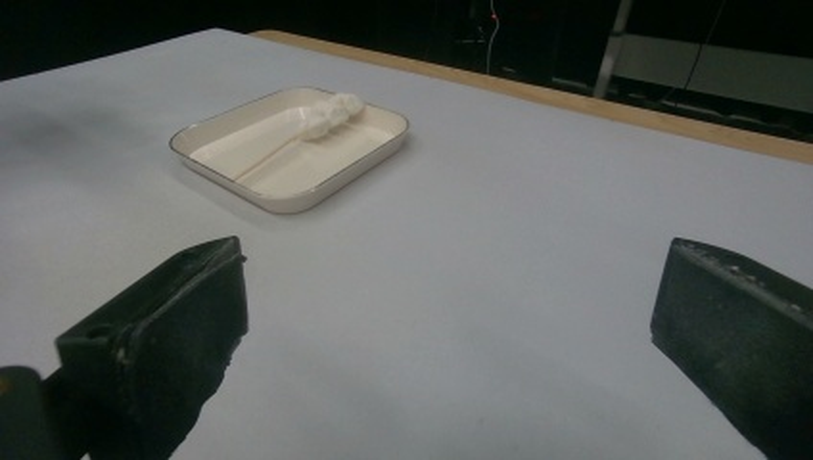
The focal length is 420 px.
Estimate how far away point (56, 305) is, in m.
0.22
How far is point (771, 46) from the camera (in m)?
1.30
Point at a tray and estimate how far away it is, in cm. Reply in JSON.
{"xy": [244, 148], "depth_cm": 34.6}
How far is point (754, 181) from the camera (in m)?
0.30
